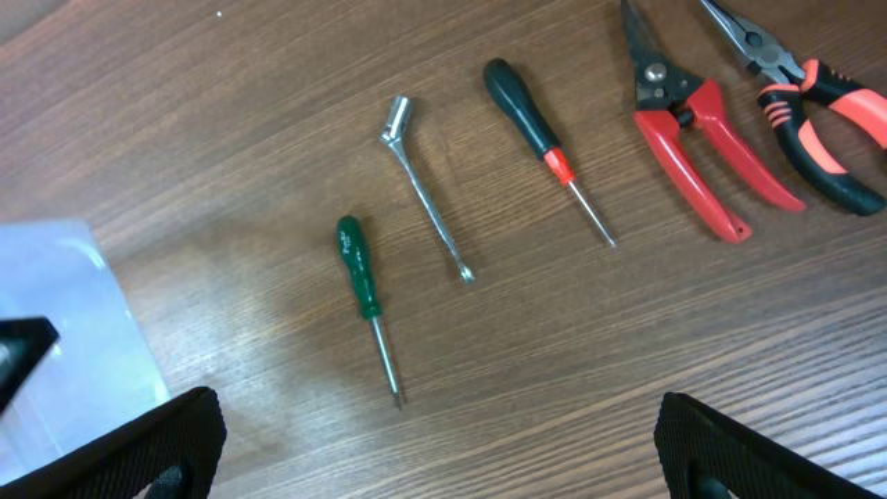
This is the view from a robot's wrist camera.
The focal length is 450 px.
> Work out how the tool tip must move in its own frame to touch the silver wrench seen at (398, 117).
left: 0.030 meters, up: 0.024 meters and forward: 0.254 meters
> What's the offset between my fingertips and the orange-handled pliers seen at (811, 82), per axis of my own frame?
right: 0.216 meters, up: 0.051 meters and forward: 0.206 meters
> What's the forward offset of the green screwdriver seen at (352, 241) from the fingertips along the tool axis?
0.208 meters
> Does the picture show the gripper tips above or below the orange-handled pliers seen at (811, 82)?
below
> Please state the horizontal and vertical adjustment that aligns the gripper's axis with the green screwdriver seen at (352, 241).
left: 0.060 meters and down: 0.052 meters
